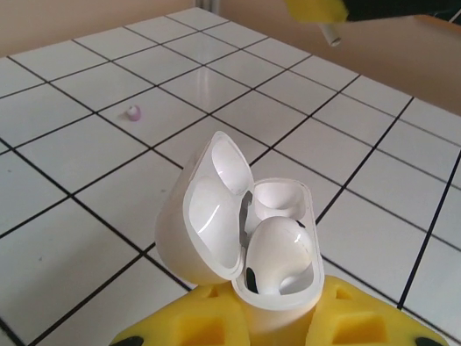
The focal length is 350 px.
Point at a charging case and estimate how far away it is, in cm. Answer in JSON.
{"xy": [216, 206], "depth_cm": 8.4}
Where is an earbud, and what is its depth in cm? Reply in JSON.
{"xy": [280, 246], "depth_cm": 7.5}
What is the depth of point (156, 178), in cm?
36.2
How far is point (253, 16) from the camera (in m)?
0.75
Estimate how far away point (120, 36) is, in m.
0.60
